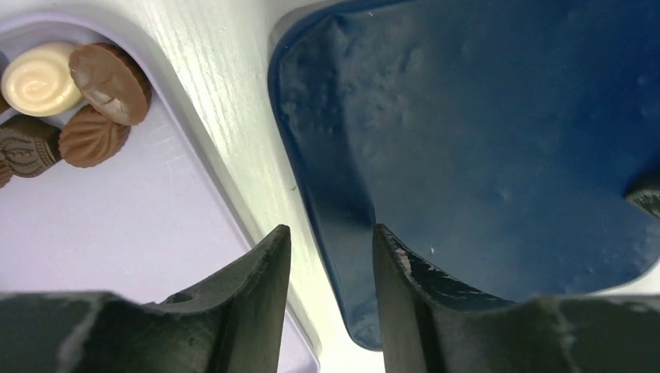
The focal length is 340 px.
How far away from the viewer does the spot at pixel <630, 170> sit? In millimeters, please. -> About 155 mm.
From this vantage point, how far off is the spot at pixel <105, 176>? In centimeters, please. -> It's 17.7 cm away.
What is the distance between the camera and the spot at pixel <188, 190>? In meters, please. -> 0.190 m or so.
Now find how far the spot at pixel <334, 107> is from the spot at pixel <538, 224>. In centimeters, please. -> Looks like 11.9 cm.
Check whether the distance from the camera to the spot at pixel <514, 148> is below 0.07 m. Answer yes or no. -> No.
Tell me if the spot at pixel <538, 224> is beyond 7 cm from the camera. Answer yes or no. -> Yes.
